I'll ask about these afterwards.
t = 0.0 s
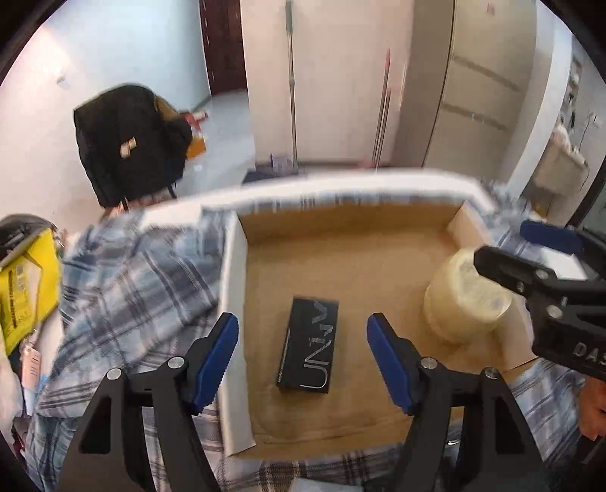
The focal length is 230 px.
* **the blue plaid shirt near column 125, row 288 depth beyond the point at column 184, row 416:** 0.133 meters.
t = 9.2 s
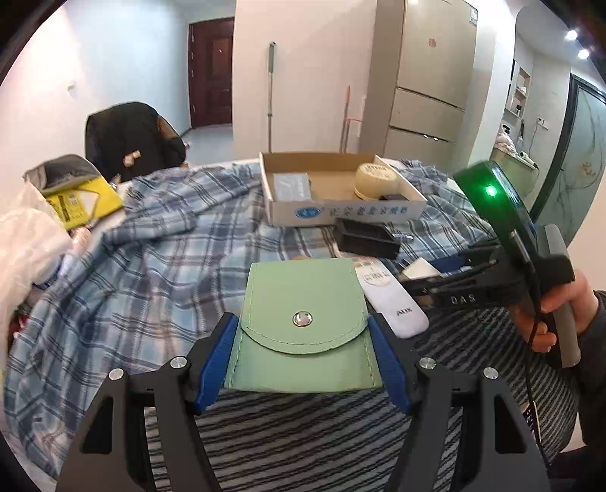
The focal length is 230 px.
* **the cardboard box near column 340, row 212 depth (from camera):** 0.298 meters.
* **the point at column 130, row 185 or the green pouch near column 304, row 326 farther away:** The point at column 130, row 185.
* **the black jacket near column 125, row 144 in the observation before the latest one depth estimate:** 0.800 meters.
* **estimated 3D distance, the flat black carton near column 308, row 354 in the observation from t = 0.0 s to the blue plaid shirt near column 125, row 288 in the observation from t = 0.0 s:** 0.185 meters.
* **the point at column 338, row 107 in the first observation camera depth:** 1.191 meters.
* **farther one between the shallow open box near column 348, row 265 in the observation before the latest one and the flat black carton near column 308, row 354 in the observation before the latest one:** The shallow open box.
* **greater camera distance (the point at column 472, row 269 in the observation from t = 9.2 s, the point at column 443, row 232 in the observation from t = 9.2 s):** The point at column 443, row 232 in the observation from t = 9.2 s.
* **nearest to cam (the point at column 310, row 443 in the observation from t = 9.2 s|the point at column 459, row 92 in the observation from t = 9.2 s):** The point at column 310, row 443 in the observation from t = 9.2 s.
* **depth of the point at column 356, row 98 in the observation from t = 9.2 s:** 1.377 meters.
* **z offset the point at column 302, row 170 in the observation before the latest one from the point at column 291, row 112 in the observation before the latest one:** 0.290 meters.
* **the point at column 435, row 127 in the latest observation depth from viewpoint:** 1.093 meters.
